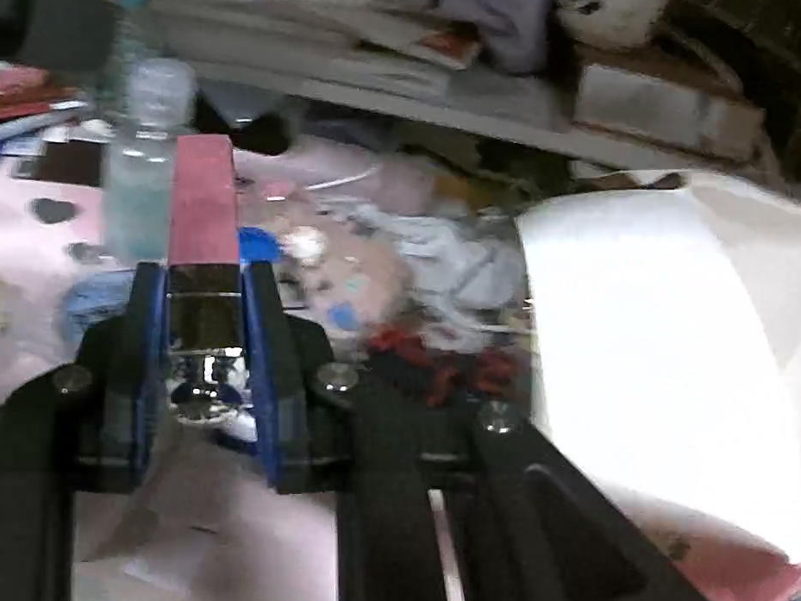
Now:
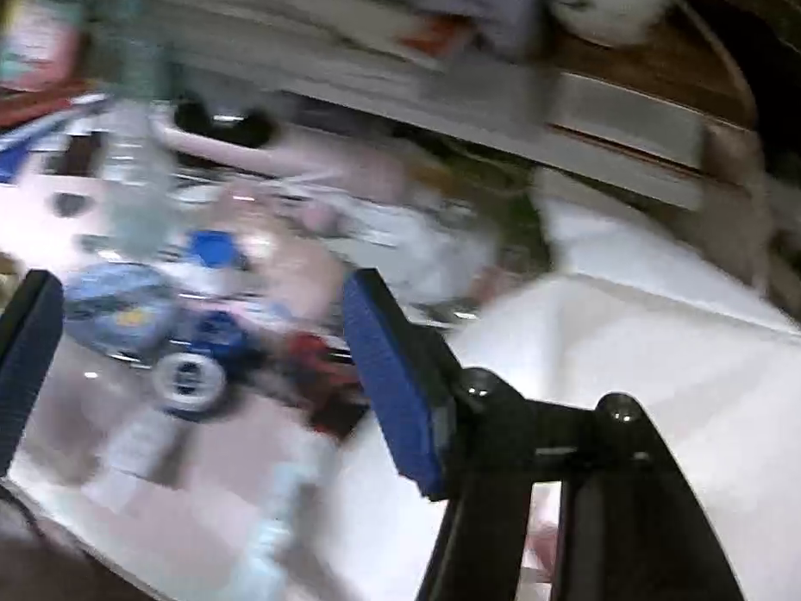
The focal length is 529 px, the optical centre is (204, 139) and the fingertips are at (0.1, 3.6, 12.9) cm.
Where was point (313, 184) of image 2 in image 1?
[339, 191]
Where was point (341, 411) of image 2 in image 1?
[472, 396]
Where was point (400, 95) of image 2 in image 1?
[425, 95]
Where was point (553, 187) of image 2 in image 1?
[588, 175]
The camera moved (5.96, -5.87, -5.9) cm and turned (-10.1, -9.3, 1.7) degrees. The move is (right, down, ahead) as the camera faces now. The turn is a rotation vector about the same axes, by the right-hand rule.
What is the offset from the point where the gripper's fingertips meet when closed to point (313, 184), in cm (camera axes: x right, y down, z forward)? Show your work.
Match in image 1: (339, 191)
Lens distortion: small
Without the rotation = (339, 191) rotated by (10.1, 9.3, -1.7) degrees = (435, 92)
Parallax in x = 435 - 313 = 122 px
Pixels from centre = 435 - 204 = 231 px
Depth = (focal length * move right - pixels from centre * move ahead) / parallax = (529 * 5.96 - 231 * (-5.9)) / 122 = (3152.84 - (-1362.9)) / 122 = 4515.74 / 122 = 37.0 cm
Right of the camera = (x - centre x) * depth / focal length = (313 - 204) * 37.0 / 529 = 7.6 cm
Down from the camera = (y - centre y) * depth / focal length = (184 - 139) * 37.0 / 529 = 3.1 cm
Offset = (right, down, depth) - fingertips = (7.6, 3.1, 37.0) - (0.1, 3.6, 12.9) = (7.5, -0.5, 24.1) cm
If I closed now, would that point be between the fingertips? no
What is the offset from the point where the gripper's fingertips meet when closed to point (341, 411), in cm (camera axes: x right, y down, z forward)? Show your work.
Match in image 1: (472, 396)
Lens distortion: too large to triangulate
Estimated depth ≈ 21.4 cm
Right of the camera ≈ 6.3 cm
Down from the camera ≈ 12.5 cm
Offset = (right, down, depth) - fingertips = (6.3, 12.5, 21.4) - (0.1, 3.6, 12.9) = (6.2, 8.9, 8.5) cm
If I closed now, would that point be between the fingertips? no
